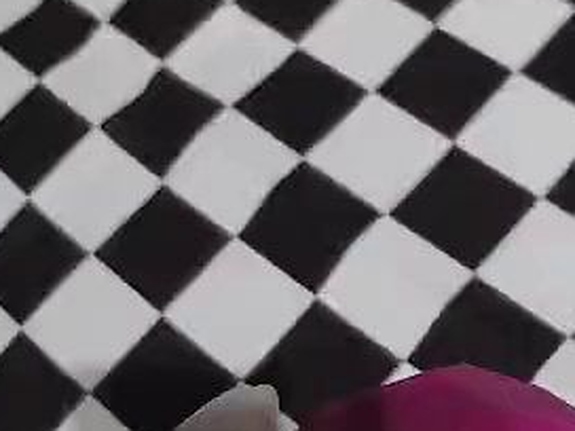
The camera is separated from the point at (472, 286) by 19.9 centimetres.
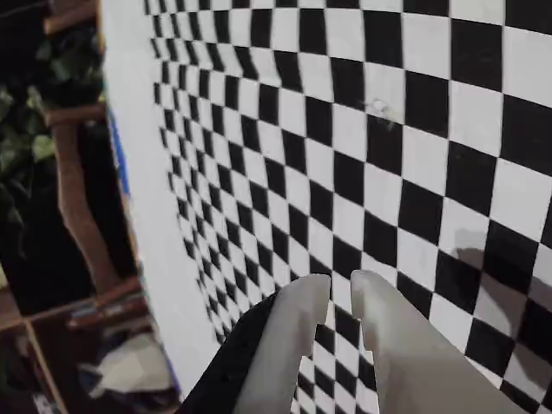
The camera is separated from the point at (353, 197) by 19.7 centimetres.
